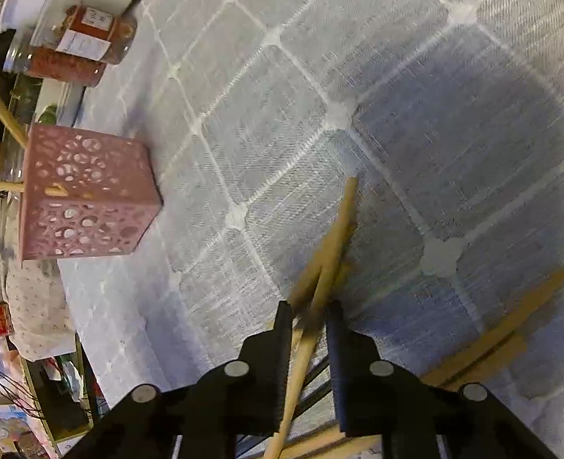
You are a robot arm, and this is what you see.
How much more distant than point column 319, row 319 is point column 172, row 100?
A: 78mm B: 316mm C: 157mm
A: 78mm
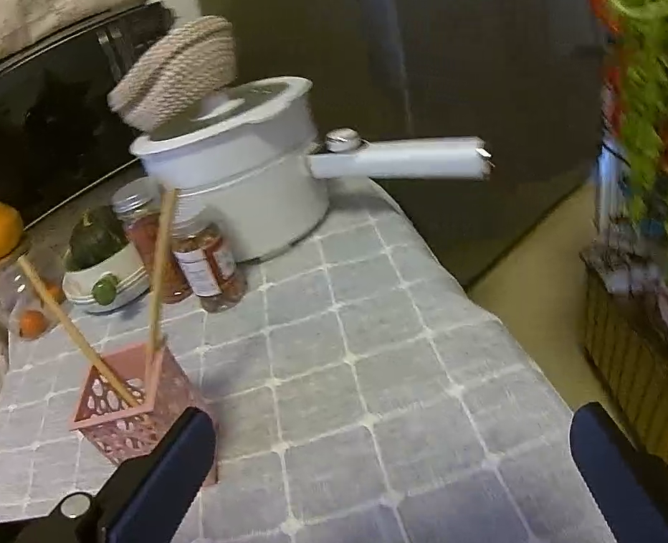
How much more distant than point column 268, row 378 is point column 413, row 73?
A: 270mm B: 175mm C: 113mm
B: 175mm
